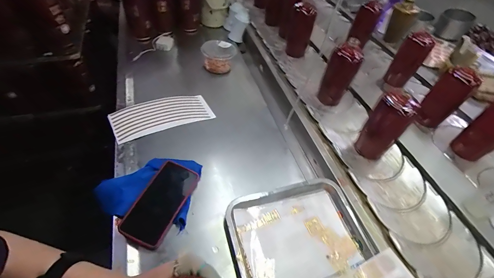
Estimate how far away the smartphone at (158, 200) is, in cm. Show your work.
Opposite edges: (182, 165), (133, 243)
Physical size across the line of sight ≈ 18.0 cm
Size in pixels = √((182 − 133)² + (243 − 165)²) = 92 px
Focal length ≈ 250 px
Depth = focal length × physical size ÷ size in pixels = 250 × 18.0 ÷ 92 = 48.9 cm
